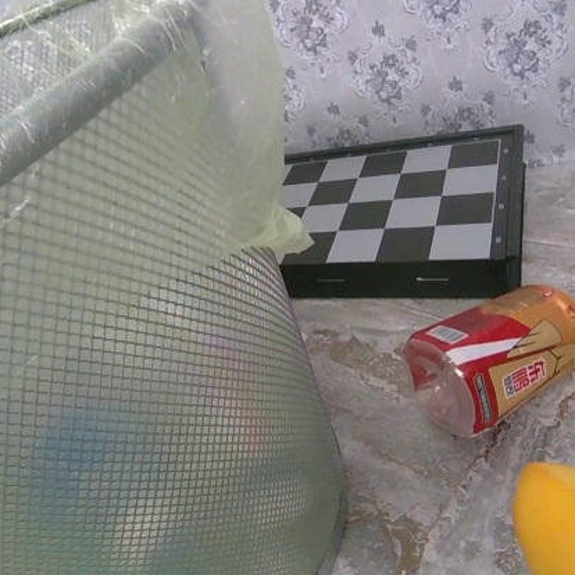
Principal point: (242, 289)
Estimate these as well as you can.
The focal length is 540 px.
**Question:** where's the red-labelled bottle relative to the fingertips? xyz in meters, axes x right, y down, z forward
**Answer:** (0.127, 0.003, 0.194)

